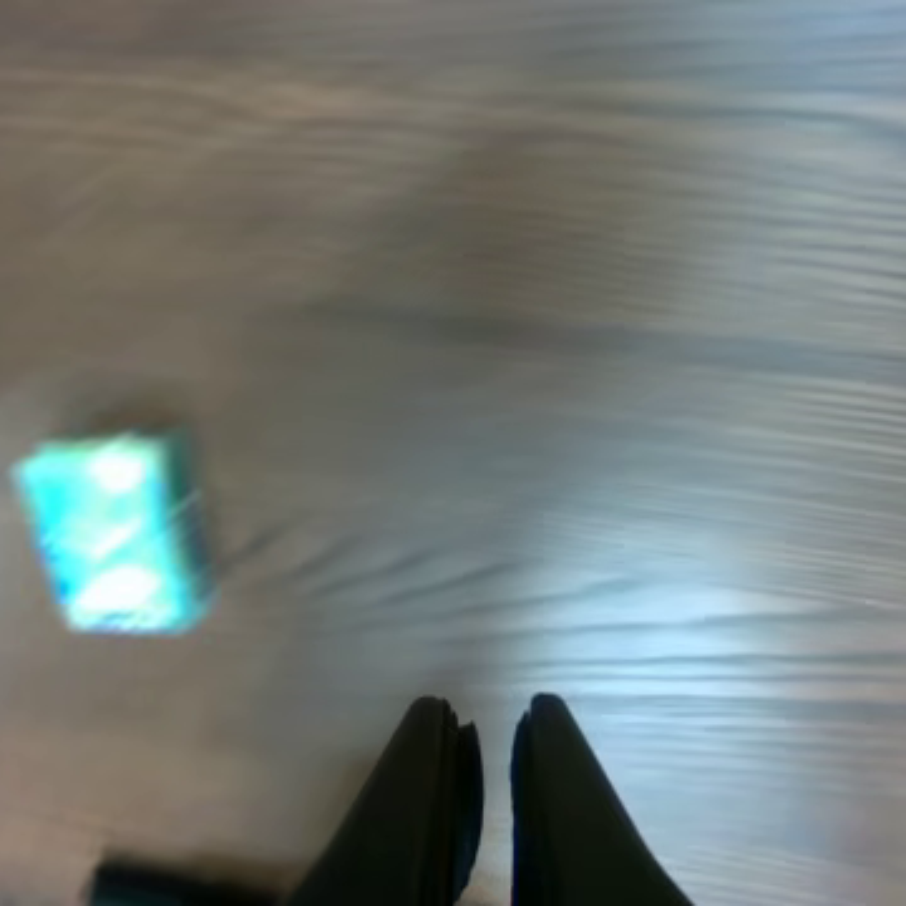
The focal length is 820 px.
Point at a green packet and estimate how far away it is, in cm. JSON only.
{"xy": [106, 492], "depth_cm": 30.3}
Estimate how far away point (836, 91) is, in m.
0.228
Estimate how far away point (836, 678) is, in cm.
30.0
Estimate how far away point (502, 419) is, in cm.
28.6
